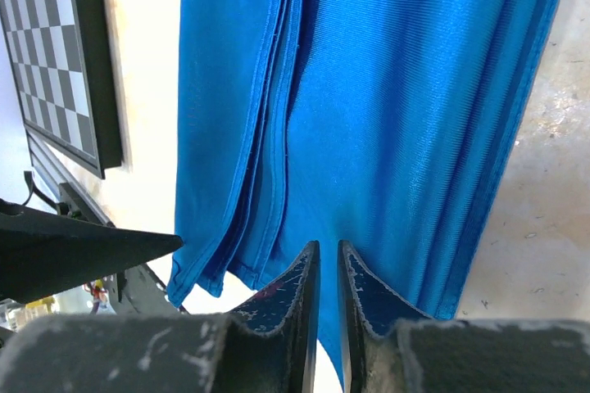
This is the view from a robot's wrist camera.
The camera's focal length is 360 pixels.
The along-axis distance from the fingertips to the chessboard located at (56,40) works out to 9.0 inches.
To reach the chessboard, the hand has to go left.
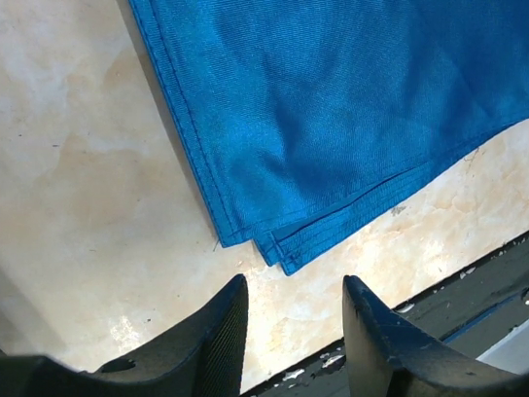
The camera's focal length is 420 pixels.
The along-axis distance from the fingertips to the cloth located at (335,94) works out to 3.2 inches.
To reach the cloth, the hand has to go right.
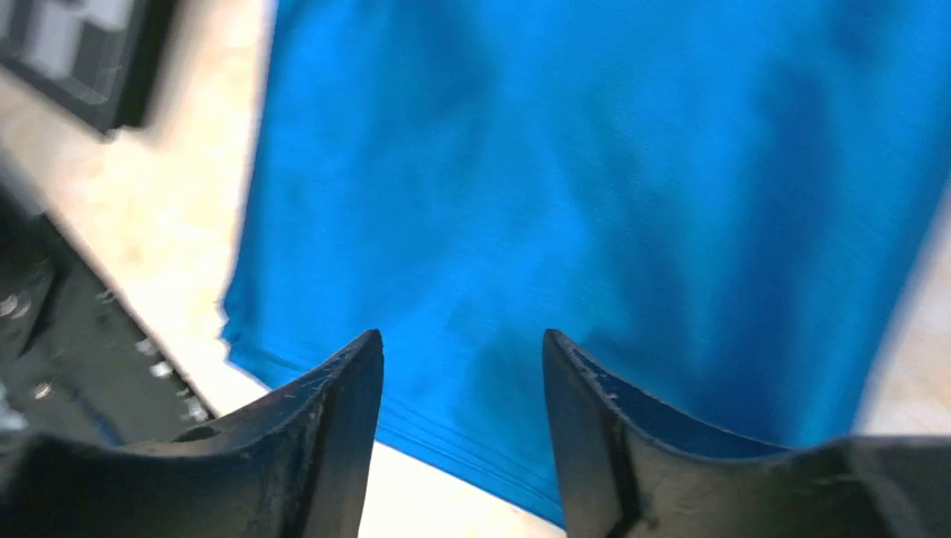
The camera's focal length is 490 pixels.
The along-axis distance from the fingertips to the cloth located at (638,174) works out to 1.7 inches.
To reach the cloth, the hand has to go right.
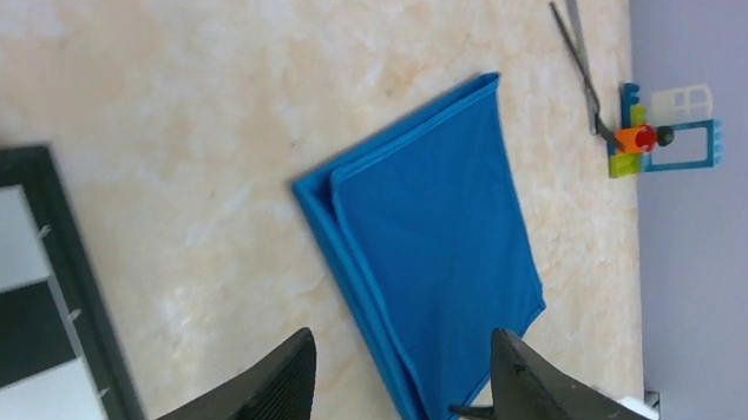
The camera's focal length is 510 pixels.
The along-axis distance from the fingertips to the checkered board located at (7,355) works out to 0.7 inches.
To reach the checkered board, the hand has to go left.
